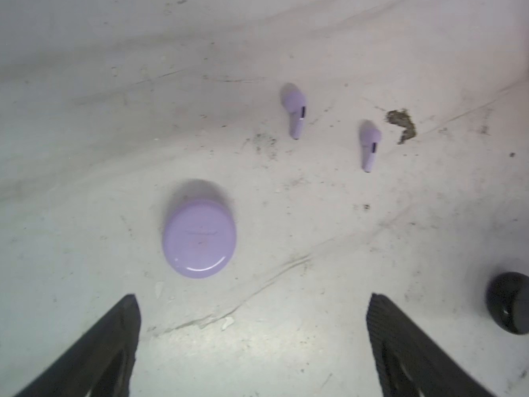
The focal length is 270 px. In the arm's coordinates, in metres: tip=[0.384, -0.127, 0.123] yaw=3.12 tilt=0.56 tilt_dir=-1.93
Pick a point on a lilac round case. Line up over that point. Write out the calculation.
Lilac round case: pixel (199, 230)
Where the gripper would land: (227, 247)
Error right in the image ~ -0.019 m
Error up in the image ~ 0.012 m
Image right, in the arm's axes = (cos(yaw), sin(yaw)) = (cos(3.12), sin(3.12)) = (-1.000, 0.022)
Image up, in the arm's axes = (-sin(yaw), cos(yaw)) = (-0.022, -1.000)
Move = error right * image right + error up * image up = -0.019 * (-1.000, 0.022) + 0.012 * (-0.022, -1.000) = (0.019, -0.012) m
Goal = tip + move = (0.384, -0.127) + (0.019, -0.012) = (0.403, -0.139) m
Distance to move = sqrt(0.019**2 + (-0.012)**2) = 0.022 m
Lined up before moving (within 0.02 m)? 0.022 >= 0.02, so no
